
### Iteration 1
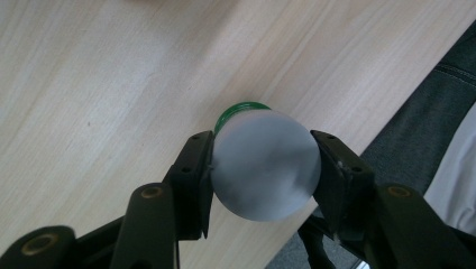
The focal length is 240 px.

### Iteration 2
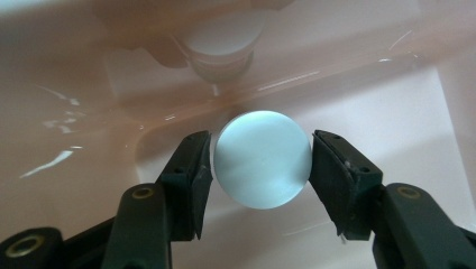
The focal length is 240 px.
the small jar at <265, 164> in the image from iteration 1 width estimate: 38 mm
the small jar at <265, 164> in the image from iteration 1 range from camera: 81 mm
